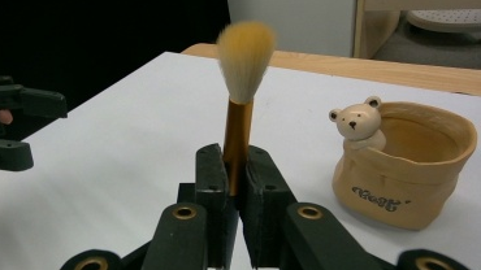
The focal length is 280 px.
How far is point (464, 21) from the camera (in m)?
1.342
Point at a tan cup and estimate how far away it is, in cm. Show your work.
Pixel: (394, 183)
Opposite edges: (374, 218), (430, 107)
Size in the image = sqrt((430 - 374)^2 + (218 - 107)^2) = 124 px
True size: about 9.5 cm
Depth = focal length * true size / size in the image = 280 * 9.5 / 124 = 21.5 cm
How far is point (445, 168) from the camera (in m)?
0.176
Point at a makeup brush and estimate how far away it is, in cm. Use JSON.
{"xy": [246, 43], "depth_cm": 7.5}
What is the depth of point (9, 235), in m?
0.336
